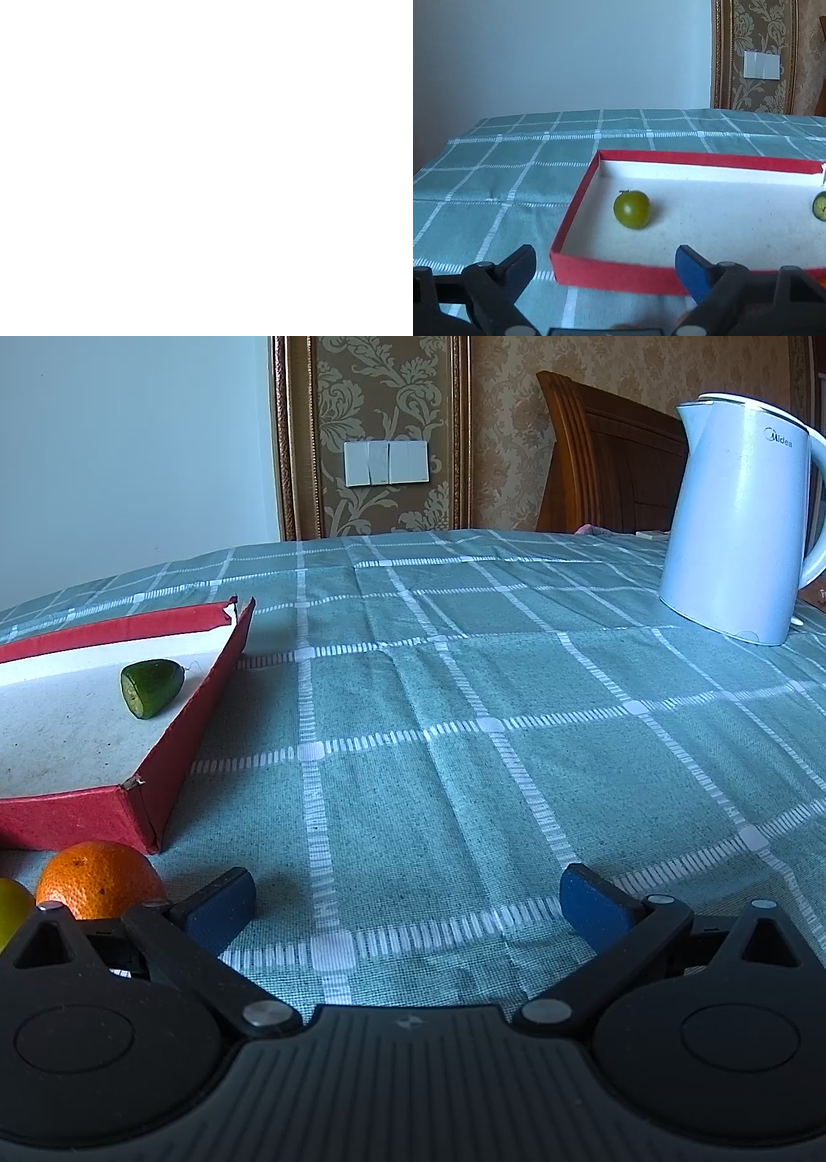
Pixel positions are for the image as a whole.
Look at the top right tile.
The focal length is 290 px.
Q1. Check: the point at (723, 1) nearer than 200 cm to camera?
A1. yes

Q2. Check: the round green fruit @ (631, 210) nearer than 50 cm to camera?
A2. yes

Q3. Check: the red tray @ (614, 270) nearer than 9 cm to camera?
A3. no

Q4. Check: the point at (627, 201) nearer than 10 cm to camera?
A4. no

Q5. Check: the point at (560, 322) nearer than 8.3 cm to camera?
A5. no

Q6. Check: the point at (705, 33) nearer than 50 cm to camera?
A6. no

